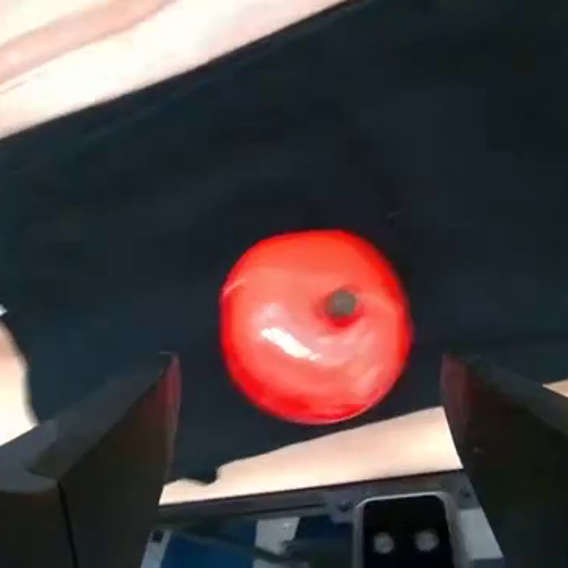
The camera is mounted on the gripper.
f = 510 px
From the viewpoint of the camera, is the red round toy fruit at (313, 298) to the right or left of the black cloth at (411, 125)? left
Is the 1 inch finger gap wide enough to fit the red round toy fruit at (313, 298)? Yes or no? no
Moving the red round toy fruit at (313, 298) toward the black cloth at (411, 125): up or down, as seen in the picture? up
